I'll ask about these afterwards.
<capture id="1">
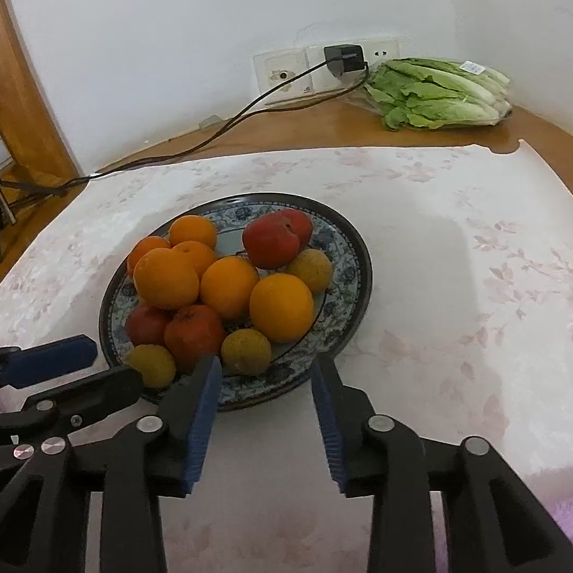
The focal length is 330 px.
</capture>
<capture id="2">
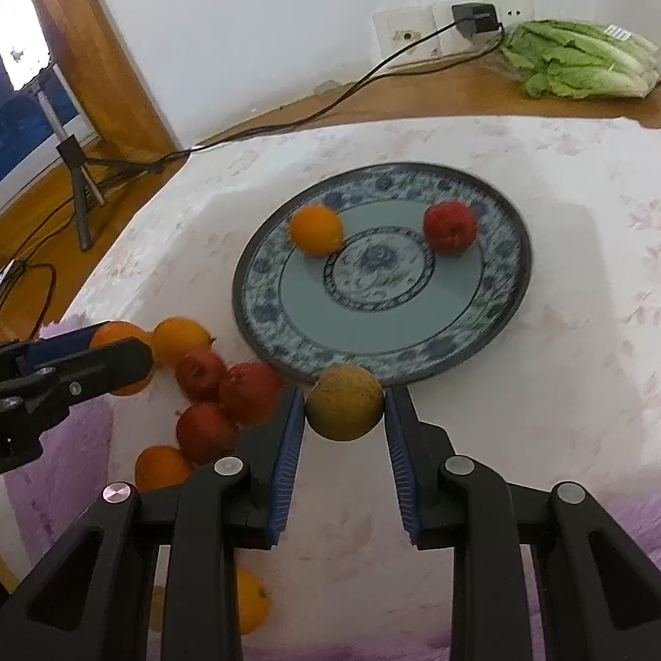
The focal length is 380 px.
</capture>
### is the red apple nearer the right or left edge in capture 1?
left

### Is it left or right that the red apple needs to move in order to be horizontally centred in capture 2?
left

